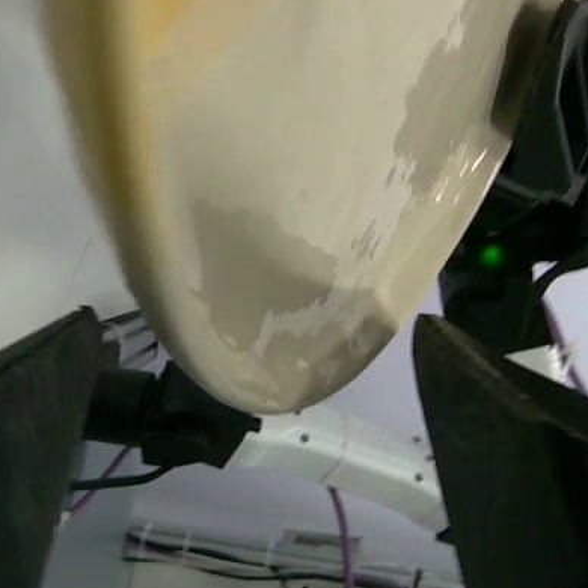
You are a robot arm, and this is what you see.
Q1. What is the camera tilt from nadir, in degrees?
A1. roughly 89°

